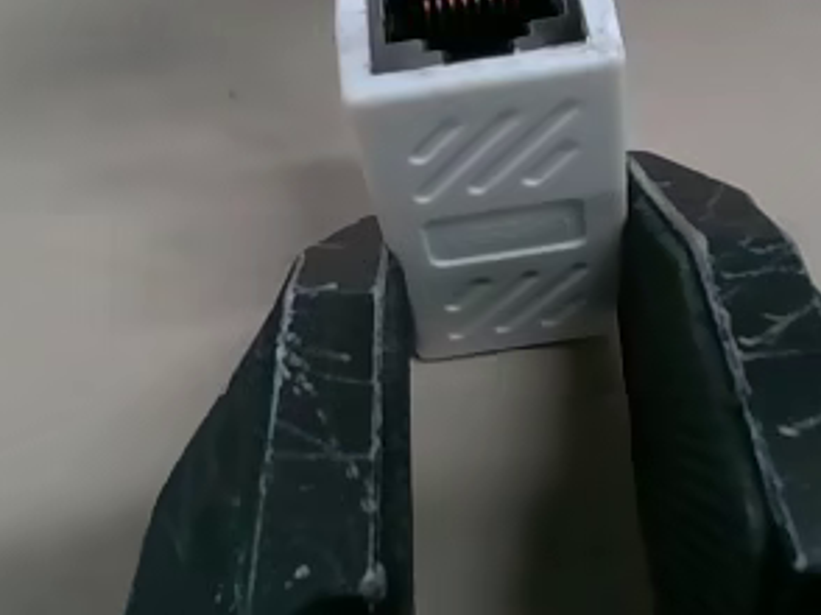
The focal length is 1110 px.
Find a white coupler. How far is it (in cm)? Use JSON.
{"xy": [490, 129], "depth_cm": 8.2}
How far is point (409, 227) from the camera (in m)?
0.088
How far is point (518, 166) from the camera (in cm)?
8.4
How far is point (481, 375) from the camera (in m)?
0.096
